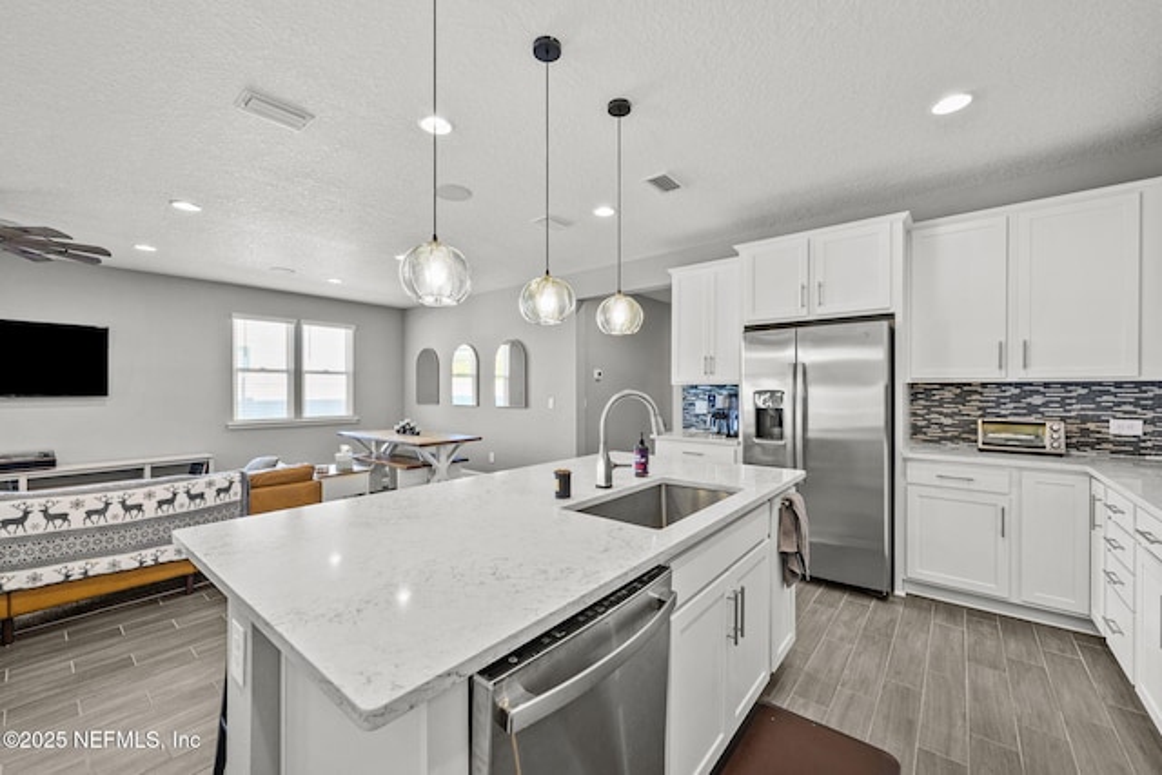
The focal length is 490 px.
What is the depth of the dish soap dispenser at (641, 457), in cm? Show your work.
Edges: (642, 432), (640, 477)
Physical size ≈ 21.5 cm
Size in pixels = √((642 - 640)² + (477 - 432)²) = 45 px
Distance from the camera = focal length · physical size / size in pixels = 490 · 21.5 / 45 = 234.1 cm
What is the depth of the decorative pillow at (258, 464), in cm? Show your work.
Edges: (242, 468), (279, 459)
Physical size ≈ 34.6 cm
Size in pixels = √((279 - 242)² + (468 - 459)²) = 38 px
Distance from the camera = focal length · physical size / size in pixels = 490 · 34.6 / 38 = 446.2 cm
